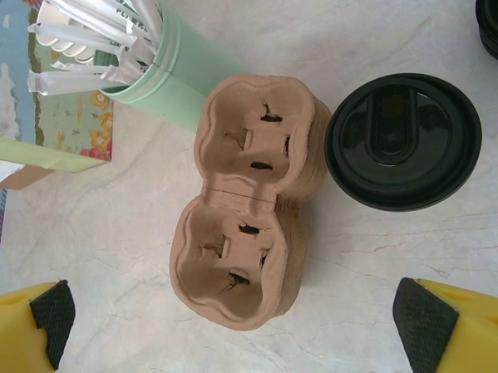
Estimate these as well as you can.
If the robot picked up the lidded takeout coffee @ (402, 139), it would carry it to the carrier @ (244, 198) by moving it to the left in the frame.
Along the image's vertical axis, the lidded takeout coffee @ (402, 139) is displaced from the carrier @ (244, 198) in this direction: up.
